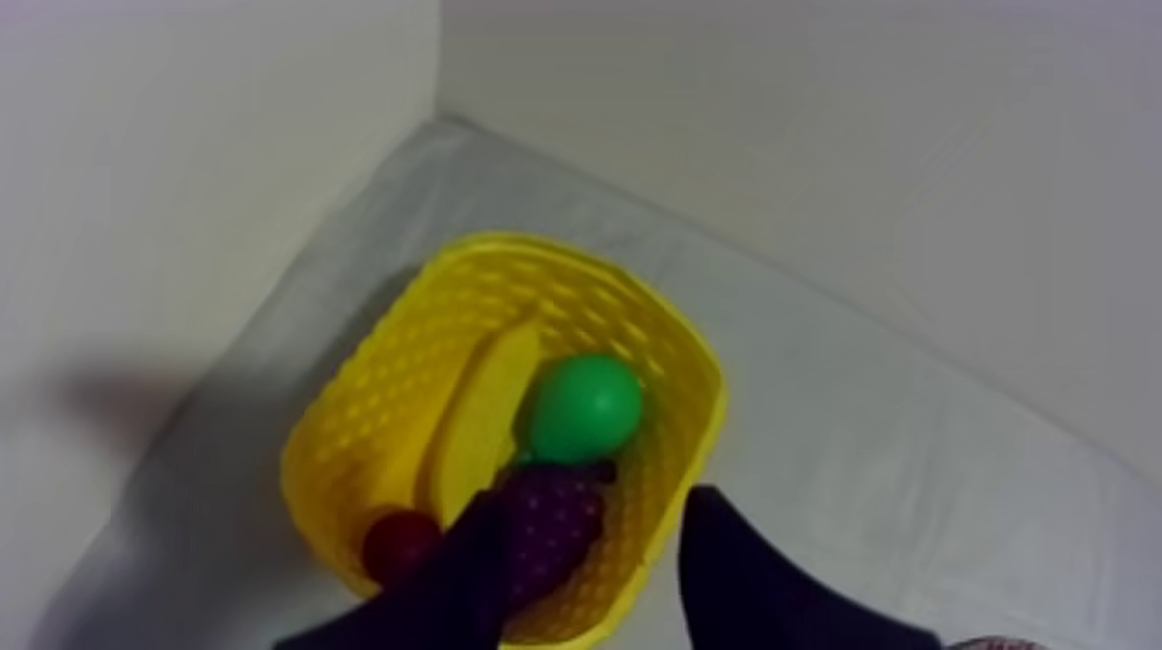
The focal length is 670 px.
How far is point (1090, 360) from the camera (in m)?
0.481
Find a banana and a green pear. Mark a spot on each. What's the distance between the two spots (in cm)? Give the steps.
Banana: at (479, 415), depth ≈ 41.8 cm
Green pear: at (585, 407), depth ≈ 40.1 cm
Offset across the image ≈ 6.7 cm
Depth offset = 41.8 - 40.1 = 1.7 cm
Distance = sqrt(offset across the image^2 + depth offset^2) = sqrt(6.7^2 + 1.7^2) = 6.9 cm
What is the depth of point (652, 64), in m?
0.486
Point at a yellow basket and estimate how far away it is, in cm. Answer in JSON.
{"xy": [657, 337], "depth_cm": 41.1}
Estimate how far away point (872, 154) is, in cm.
45.9
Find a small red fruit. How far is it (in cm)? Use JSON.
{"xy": [398, 541], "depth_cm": 33.0}
